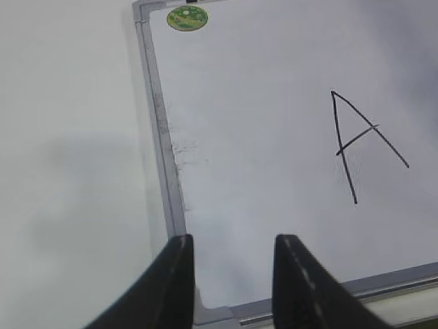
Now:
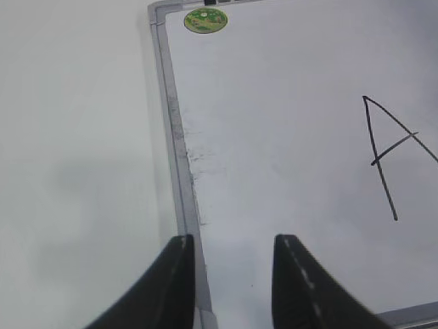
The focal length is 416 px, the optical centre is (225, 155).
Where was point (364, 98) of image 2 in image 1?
[332, 93]
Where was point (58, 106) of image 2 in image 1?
[51, 103]
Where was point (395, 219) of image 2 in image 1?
[355, 203]
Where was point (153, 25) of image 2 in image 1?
[137, 23]
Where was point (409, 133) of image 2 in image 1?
[371, 125]
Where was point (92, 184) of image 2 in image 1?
[86, 175]
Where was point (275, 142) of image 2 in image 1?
[251, 135]
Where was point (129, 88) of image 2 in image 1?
[117, 85]
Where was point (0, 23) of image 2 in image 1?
out of view
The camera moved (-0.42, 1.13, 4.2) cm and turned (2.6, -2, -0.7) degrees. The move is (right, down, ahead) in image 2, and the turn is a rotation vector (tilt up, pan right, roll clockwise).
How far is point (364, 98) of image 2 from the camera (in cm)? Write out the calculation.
Match in image 1: (332, 93)
Lens distortion: small
With the camera's turn undone = (332, 93) rotated by (-2.6, 2, 0.7) degrees = (348, 113)
Parallax in x = 348 - 364 = -16 px
Pixels from centre = 348 - 225 = 123 px
Depth = (focal length * move right - pixels from centre * move ahead) / parallax = (416 * (-0.42) - 123 * 4.2) / (-16) = (-174.72 - 516.6) / (-16) = -691.32 / (-16) = 43.2 cm
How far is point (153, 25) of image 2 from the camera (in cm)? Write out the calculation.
Match in image 1: (137, 23)
Lens distortion: small
With the camera's turn undone = (137, 23) rotated by (-2.6, 2, 0.7) degrees = (155, 43)
Parallax in y = 43 - 25 = 18 px
Pixels from centre = 43 - 155 = -112 px
Depth = (focal length * move down - pixels from centre * move ahead) / parallax = (416 * 1.13 - (-112) * 4.2) / 18 = (470.08 - (-470.4)) / 18 = 940.48 / 18 = 52.2 cm
